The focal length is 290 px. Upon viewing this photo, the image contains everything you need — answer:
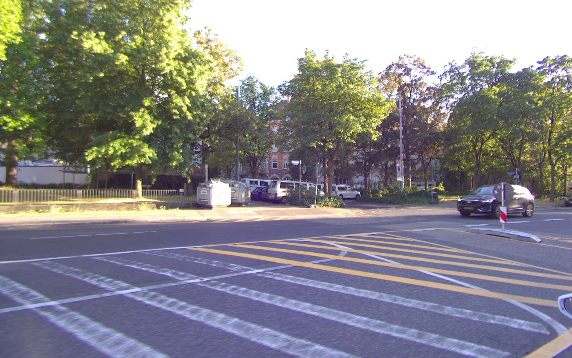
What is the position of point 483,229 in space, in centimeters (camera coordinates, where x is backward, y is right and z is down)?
(-929, 618, 148)

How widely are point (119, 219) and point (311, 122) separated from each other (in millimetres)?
14136

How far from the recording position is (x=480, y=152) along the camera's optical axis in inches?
1460

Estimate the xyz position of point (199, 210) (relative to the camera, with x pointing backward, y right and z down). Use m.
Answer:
(-15.95, -4.84, 1.52)

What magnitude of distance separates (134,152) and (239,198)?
6765 millimetres

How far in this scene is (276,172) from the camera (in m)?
64.6

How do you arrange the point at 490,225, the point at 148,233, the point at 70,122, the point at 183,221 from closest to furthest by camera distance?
the point at 148,233 < the point at 490,225 < the point at 183,221 < the point at 70,122

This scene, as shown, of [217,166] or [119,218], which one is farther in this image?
[217,166]

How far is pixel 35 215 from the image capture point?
12.9 m

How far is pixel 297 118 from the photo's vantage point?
22.2 metres

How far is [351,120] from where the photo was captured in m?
19.9

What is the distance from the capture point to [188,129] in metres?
19.0

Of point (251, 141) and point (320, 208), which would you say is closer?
point (320, 208)

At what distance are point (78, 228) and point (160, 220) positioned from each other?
2.96 meters

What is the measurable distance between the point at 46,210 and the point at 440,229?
17.7 meters

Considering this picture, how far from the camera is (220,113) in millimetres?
21360

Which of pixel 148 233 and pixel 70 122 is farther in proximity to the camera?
pixel 70 122

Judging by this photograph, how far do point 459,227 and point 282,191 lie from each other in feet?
49.3

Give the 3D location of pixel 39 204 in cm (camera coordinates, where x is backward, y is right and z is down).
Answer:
(-1446, -1225, 111)

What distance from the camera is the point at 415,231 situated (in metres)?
9.17

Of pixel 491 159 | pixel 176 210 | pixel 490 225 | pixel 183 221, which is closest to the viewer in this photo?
pixel 490 225

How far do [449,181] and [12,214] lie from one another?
262 ft

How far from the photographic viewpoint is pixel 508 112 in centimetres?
2594
